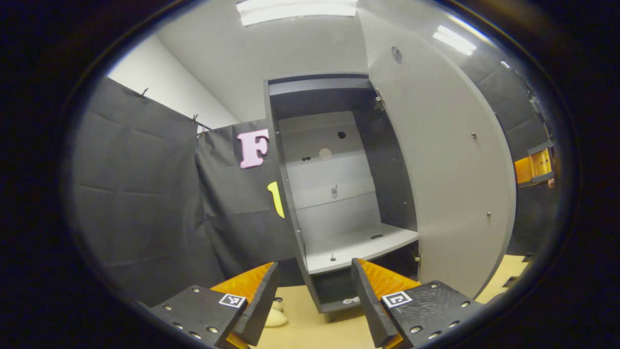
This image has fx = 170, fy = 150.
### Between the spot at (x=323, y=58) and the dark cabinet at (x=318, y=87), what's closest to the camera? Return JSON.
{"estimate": "dark cabinet at (x=318, y=87)"}

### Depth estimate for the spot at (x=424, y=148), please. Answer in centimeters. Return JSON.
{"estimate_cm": 33.9}

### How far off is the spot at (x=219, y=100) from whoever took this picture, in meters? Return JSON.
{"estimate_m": 2.087}

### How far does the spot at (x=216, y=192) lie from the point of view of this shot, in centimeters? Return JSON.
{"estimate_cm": 94.5}

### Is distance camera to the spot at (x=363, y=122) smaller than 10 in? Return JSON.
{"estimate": false}

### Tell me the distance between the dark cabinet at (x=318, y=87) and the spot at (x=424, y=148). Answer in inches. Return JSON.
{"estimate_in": 14.7}

